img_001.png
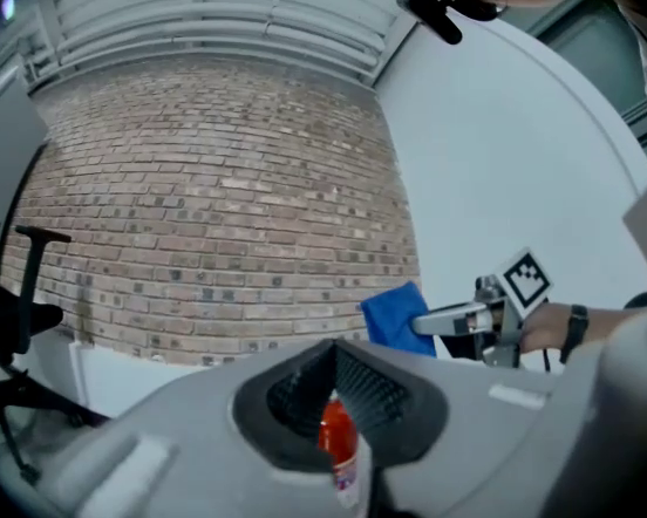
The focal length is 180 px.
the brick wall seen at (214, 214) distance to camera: 49 centimetres
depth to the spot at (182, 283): 44 centimetres
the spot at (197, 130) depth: 50 centimetres
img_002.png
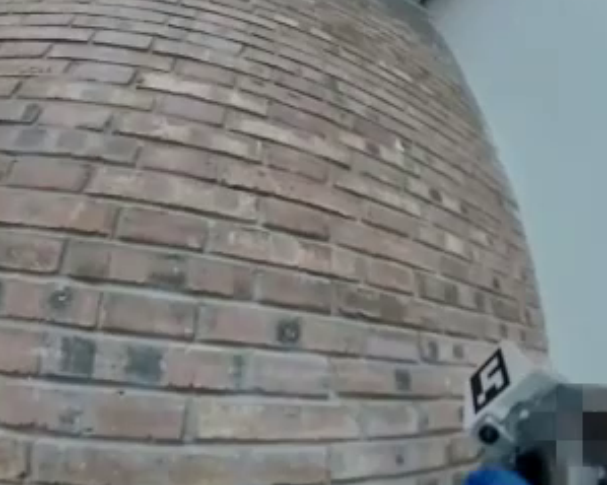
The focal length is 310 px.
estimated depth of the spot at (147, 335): 31 centimetres
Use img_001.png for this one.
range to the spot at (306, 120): 64 centimetres
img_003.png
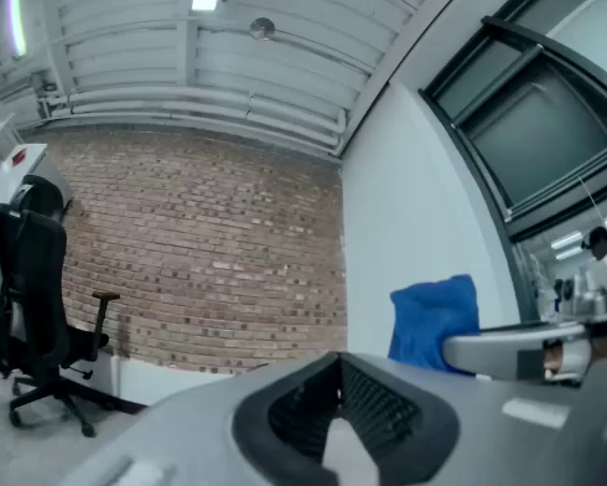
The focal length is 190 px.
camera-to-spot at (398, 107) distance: 129 centimetres
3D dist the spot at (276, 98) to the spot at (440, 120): 152 centimetres
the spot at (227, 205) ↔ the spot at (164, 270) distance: 68 centimetres
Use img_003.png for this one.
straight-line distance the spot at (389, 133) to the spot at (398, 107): 26 centimetres
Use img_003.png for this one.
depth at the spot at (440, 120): 96 centimetres
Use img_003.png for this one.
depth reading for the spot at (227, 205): 147 centimetres
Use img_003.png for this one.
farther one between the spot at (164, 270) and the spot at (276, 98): The spot at (276, 98)
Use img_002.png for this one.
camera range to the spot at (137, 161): 40 centimetres
